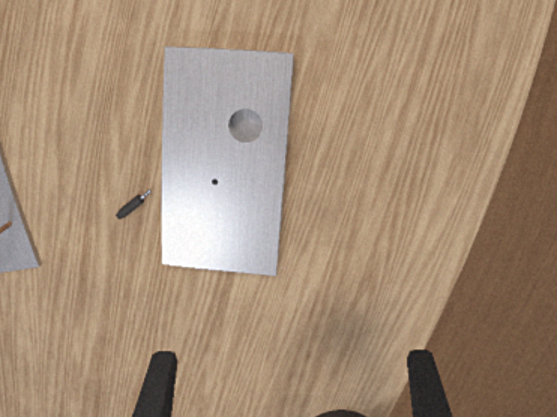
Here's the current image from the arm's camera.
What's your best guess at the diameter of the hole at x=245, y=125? roughly 2.9 cm
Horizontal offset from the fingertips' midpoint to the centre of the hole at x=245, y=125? roughly 5.1 cm
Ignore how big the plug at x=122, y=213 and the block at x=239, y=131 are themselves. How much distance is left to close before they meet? roughly 1.6 cm
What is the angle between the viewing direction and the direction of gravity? roughly 20°
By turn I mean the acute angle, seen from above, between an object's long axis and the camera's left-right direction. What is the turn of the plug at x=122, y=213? roughly 37°
